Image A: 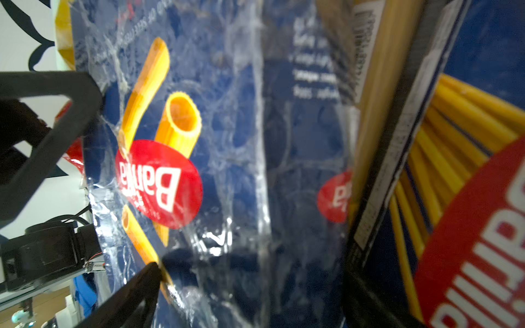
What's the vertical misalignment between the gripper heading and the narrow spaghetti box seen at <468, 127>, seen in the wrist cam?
Up 7.1 cm
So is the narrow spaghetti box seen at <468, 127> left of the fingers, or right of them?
Right
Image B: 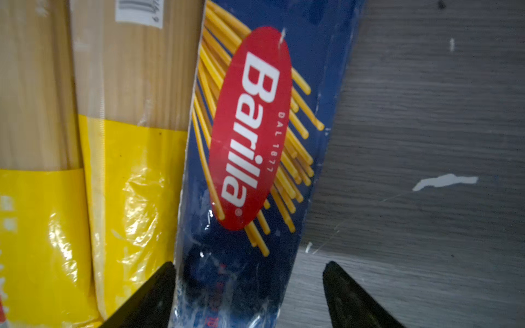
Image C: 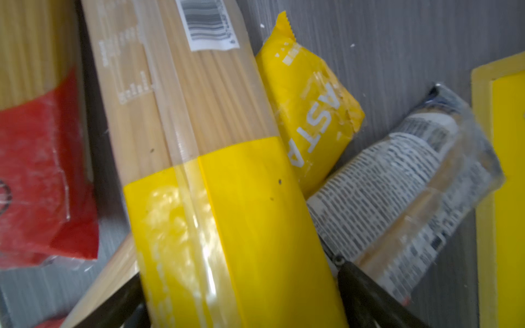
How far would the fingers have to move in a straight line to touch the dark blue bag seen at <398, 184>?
About 9.8 cm
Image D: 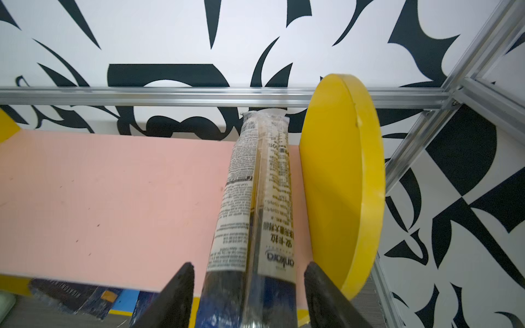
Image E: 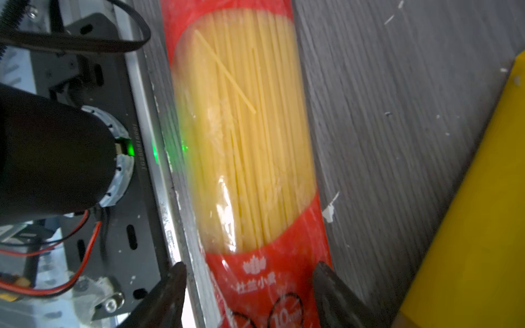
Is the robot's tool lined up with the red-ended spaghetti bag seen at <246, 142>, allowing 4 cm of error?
No
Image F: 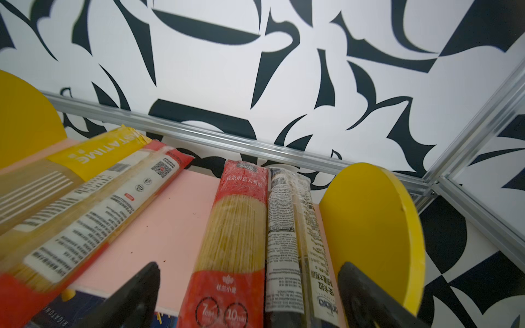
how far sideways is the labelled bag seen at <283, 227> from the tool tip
Right 4.6 cm
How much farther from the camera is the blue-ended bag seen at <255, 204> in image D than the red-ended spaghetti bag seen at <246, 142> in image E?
8.9 cm
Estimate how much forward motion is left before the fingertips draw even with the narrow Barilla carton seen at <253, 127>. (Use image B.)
About 1.7 cm
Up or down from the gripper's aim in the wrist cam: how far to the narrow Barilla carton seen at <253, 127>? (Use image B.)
Up 6.5 cm
